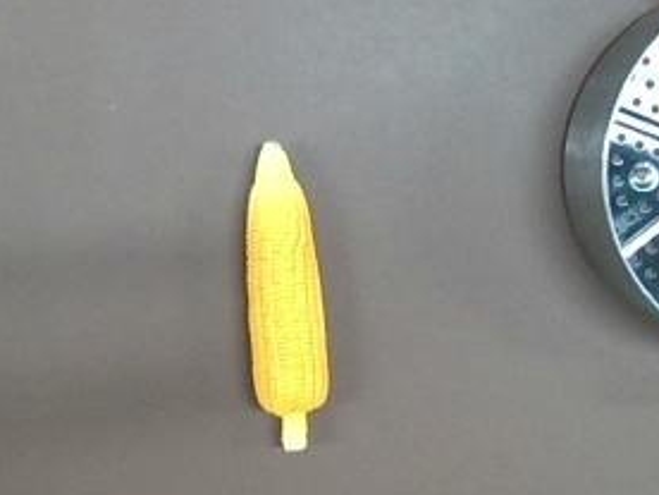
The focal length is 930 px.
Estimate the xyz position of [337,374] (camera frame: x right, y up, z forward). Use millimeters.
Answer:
(5, -89, 649)

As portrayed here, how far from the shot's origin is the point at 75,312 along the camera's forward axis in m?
0.63

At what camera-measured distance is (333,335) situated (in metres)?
0.65

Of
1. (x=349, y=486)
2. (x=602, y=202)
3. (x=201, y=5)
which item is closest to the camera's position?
(x=602, y=202)

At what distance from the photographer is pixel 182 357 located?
25.22 inches

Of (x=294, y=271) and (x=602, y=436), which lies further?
(x=602, y=436)

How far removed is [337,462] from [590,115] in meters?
0.29

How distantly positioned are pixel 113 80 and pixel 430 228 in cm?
23.7

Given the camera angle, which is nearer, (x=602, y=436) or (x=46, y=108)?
(x=46, y=108)

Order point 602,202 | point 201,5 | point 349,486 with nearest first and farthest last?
point 602,202 → point 201,5 → point 349,486

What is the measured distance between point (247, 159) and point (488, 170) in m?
0.16

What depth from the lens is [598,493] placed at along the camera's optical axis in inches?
26.40

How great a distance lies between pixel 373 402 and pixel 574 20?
0.29 m

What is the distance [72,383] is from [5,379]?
4.7 cm

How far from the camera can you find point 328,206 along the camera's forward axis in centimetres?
63.4

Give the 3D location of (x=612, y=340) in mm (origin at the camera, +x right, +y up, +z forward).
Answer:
(196, -65, 657)

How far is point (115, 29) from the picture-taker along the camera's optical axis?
610mm

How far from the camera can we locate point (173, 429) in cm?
64.6

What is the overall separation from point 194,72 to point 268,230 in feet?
0.39

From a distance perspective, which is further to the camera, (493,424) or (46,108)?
(493,424)

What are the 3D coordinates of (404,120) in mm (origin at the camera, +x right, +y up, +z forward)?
(49, 85, 630)

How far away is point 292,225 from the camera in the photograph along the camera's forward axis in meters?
0.60

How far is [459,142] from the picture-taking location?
24.95 inches
